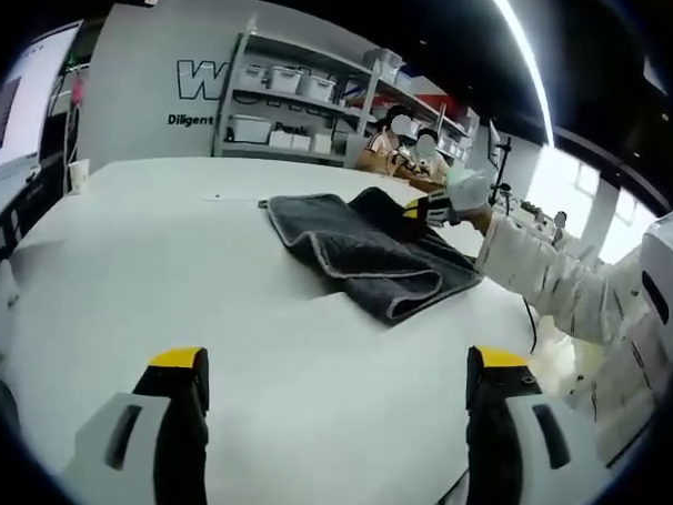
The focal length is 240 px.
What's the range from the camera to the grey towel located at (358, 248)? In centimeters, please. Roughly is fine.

29 centimeters

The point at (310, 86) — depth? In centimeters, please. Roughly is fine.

187 centimeters

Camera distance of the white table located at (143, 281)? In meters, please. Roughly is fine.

0.20 meters

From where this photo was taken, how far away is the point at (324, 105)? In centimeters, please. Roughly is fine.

207 centimeters

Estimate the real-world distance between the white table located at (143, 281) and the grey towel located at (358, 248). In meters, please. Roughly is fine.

0.26 meters

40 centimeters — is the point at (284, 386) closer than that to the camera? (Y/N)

Y

